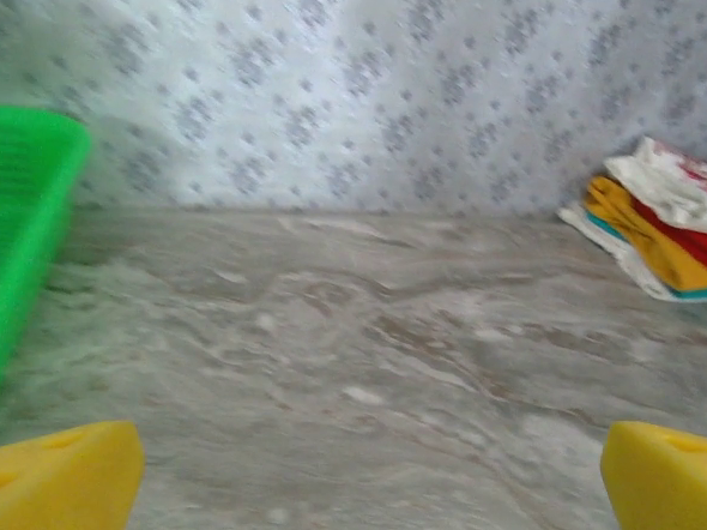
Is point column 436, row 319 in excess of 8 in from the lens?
Yep.
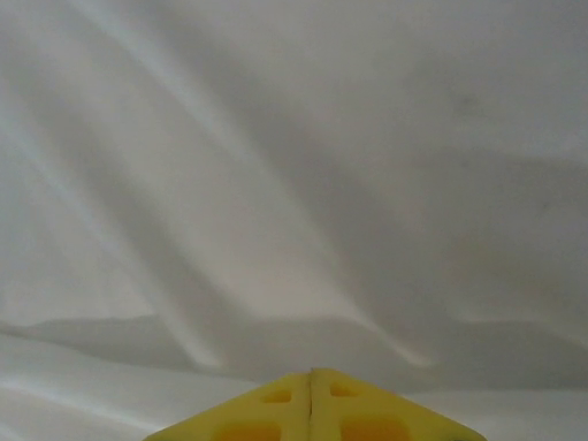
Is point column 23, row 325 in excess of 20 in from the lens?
Nope.
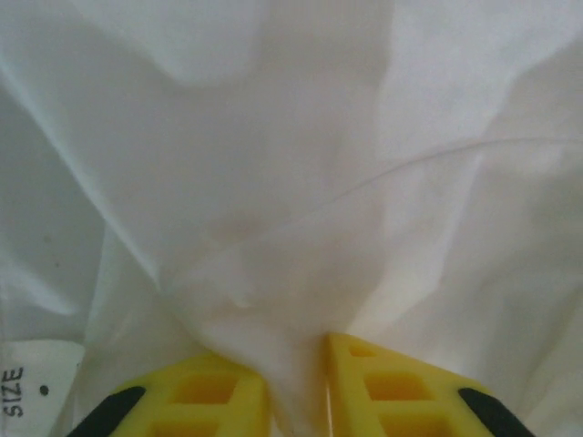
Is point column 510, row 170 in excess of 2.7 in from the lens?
Yep.
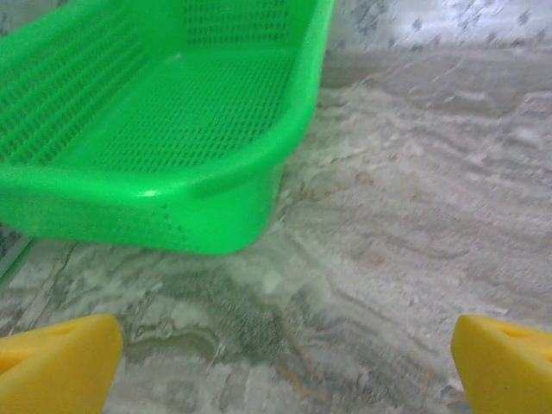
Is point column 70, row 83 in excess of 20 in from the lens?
Nope.
